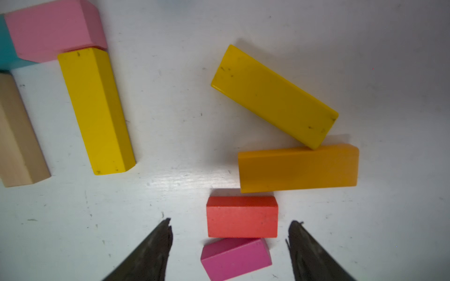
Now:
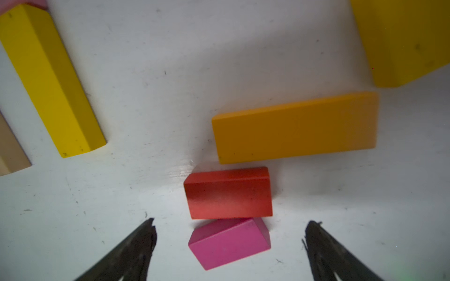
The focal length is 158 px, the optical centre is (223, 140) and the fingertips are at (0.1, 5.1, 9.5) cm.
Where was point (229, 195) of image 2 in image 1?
[244, 218]
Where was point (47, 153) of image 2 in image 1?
[72, 166]
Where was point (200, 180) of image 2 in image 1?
[221, 204]
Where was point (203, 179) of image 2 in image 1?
[223, 203]
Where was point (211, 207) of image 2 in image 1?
[227, 227]
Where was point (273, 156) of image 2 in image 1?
[281, 188]
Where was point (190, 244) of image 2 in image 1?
[203, 259]
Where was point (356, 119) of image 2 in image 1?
[344, 167]
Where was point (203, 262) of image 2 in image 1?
[211, 276]
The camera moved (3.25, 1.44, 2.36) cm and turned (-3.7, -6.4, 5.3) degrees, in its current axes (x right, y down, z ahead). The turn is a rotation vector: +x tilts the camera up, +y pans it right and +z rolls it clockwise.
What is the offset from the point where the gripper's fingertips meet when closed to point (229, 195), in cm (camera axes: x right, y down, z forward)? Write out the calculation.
In image 1: (244, 218)
Lens distortion: small
With the camera's turn undone = (244, 218) rotated by (3.7, 6.4, -5.3) degrees = (268, 204)
Shift in x = 268 - 229 = 39 px
Pixels from centre = 268 - 223 = 45 px
Depth = (focal length * move right - pixels from centre * move ahead) / shift = (158 * 3.25 - 45 * 2.36) / 39 = (513.5 - 106.2) / 39 = 407.3 / 39 = 10.4 cm
Right of the camera ≈ 0.4 cm
Down from the camera ≈ 3.4 cm
Offset = (right, down, depth) - fingertips = (0.4, 3.4, 10.4) - (0.1, 5.1, 9.5) = (0.3, -1.7, 0.9) cm
Between the fingers? no
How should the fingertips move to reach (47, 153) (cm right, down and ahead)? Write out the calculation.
In image 1: (72, 166)
Lens distortion: small
With the camera's turn undone = (72, 166) rotated by (3.7, 6.4, -5.3) degrees = (106, 165)
Shift in x = 106 - 47 = 59 px
Pixels from centre = 106 - 223 = -117 px
Depth = (focal length * move right - pixels from centre * move ahead) / shift = (158 * 3.25 - (-117) * 2.36) / 59 = (513.5 - (-276.12)) / 59 = 789.62 / 59 = 13.4 cm
Right of the camera = (x - centre x) * depth / focal length = (47 - 223) * 13.4 / 158 = -14.9 cm
Down from the camera = (y - centre y) * depth / focal length = (153 - 140) * 13.4 / 158 = 1.1 cm
Offset = (right, down, depth) - fingertips = (-14.9, 1.1, 13.4) - (0.1, 5.1, 9.5) = (-15.0, -4.0, 3.9) cm
Between the fingers? no
